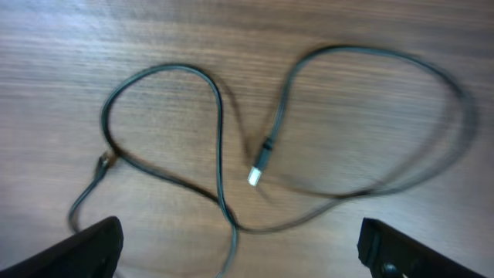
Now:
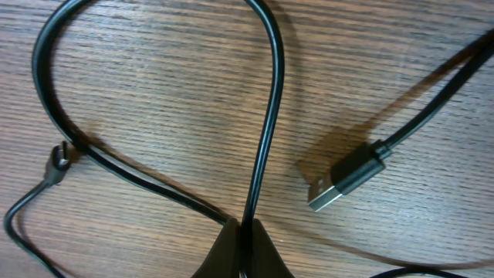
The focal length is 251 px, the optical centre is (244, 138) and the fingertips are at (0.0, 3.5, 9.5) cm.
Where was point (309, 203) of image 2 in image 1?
[248, 183]
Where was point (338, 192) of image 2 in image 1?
[258, 171]
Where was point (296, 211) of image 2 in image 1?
[244, 192]
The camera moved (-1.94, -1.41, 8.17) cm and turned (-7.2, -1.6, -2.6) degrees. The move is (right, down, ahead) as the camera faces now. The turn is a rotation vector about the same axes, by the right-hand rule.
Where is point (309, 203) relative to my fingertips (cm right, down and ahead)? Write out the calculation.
In image 1: (248, 183)
Lens distortion: small
With the camera's turn undone = (248, 183) rotated by (7.2, 1.6, 2.6) degrees = (254, 151)
Parallax in x = 254 - 309 = -55 px
Pixels from centre = 254 - 244 = 10 px
Depth = (focal length * move right - pixels from centre * move ahead) / parallax = (251 * (-1.94) - 10 * 8.17) / (-55) = (-486.94 - 81.7) / (-55) = -568.64 / (-55) = 10.3 cm
Right of the camera = (x - centre x) * depth / focal length = (309 - 244) * 10.3 / 251 = 2.7 cm
Down from the camera = (y - centre y) * depth / focal length = (203 - 138) * 10.3 / 251 = 2.7 cm
From the fingertips = (right, down, depth) - fingertips = (2.7, 2.7, 10.3) - (0.0, 3.5, 9.5) = (2.7, -0.8, 0.8) cm
Would the fingertips close on that exact spot? maybe
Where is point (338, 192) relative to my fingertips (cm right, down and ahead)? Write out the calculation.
In image 1: (258, 171)
Lens distortion: small
With the camera's turn undone = (258, 171) rotated by (7.2, 1.6, 2.6) degrees = (264, 140)
Parallax in x = 264 - 338 = -74 px
Pixels from centre = 264 - 244 = 20 px
Depth = (focal length * move right - pixels from centre * move ahead) / parallax = (251 * (-1.94) - 20 * 8.17) / (-74) = (-486.94 - 163.4) / (-74) = -650.34 / (-74) = 8.8 cm
Right of the camera = (x - centre x) * depth / focal length = (338 - 244) * 8.8 / 251 = 3.3 cm
Down from the camera = (y - centre y) * depth / focal length = (192 - 138) * 8.8 / 251 = 1.9 cm
From the fingertips = (right, down, depth) - fingertips = (3.3, 1.9, 8.8) - (0.0, 3.5, 9.5) = (3.3, -1.6, -0.7) cm
Would the fingertips close on that exact spot? maybe
